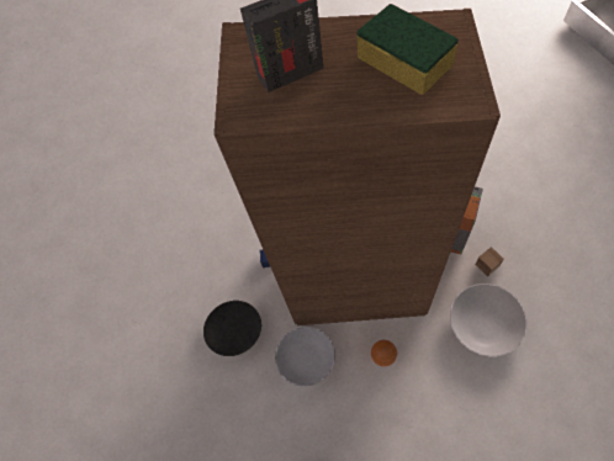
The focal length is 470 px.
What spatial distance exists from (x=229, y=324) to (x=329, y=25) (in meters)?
0.734

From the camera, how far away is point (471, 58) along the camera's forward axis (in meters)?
0.551

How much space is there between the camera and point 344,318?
1.070m

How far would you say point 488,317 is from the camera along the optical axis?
105.2 cm

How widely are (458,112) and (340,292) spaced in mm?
500

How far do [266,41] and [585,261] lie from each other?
0.981m

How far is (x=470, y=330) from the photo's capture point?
1.042 metres

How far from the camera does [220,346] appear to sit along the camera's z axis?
3.570 feet

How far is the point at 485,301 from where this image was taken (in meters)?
1.068

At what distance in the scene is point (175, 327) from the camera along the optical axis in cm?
113.5

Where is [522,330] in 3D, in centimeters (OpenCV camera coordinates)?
(48.5, 22.7, 100.1)

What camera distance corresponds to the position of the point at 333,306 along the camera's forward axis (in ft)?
3.270

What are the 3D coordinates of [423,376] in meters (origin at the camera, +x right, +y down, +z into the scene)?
(0.260, 0.327, 1.008)

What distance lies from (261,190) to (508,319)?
0.722m
